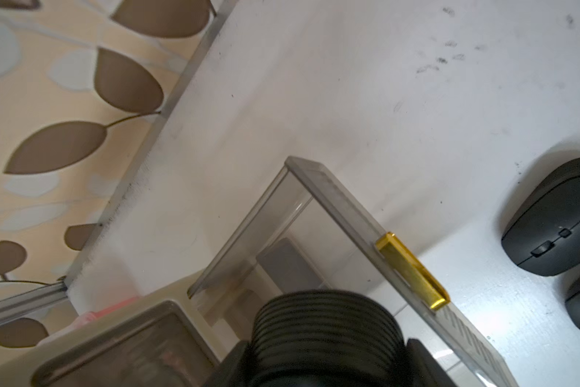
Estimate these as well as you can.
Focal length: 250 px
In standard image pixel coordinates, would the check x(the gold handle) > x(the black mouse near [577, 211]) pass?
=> No.
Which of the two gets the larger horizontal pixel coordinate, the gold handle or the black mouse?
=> The black mouse.
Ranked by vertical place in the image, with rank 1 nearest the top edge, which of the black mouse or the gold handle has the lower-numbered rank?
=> The black mouse.
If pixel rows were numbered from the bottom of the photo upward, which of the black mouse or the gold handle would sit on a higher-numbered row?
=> The black mouse.
